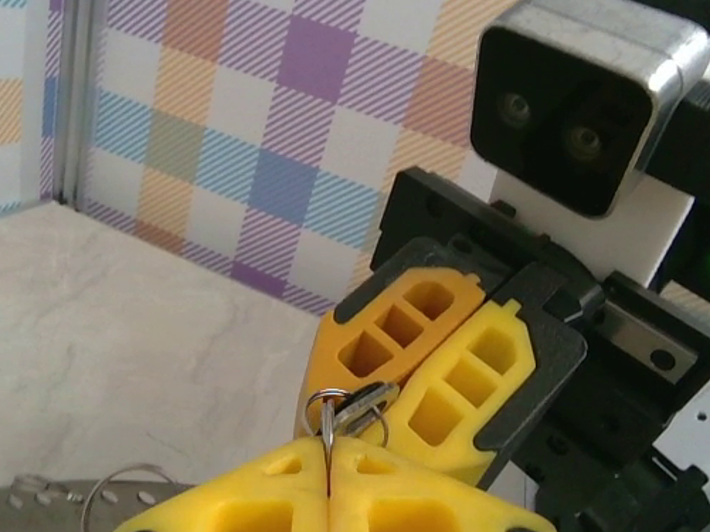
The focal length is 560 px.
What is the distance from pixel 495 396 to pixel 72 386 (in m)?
0.47

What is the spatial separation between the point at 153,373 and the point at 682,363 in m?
0.48

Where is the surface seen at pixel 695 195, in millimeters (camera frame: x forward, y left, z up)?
(125, -75, 16)

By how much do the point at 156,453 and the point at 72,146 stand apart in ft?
1.81

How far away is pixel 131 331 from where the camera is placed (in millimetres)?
582

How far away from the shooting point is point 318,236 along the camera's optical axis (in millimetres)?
779

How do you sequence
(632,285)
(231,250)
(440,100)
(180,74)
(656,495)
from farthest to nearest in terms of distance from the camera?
(231,250) → (180,74) → (440,100) → (656,495) → (632,285)

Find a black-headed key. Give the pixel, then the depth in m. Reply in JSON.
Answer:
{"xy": [373, 405], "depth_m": 0.123}

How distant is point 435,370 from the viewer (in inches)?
5.10

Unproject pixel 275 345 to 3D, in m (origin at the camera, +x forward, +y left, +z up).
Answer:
(0.639, 0.092, -0.091)

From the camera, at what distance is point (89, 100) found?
791 millimetres

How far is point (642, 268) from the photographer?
0.512 ft

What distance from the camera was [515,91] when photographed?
13.0 cm

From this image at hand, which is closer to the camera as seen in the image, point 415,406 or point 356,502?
point 356,502

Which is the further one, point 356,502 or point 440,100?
point 440,100

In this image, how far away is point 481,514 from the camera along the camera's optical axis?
68mm

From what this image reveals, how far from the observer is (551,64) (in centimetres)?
11.8

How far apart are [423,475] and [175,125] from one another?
31.10 inches
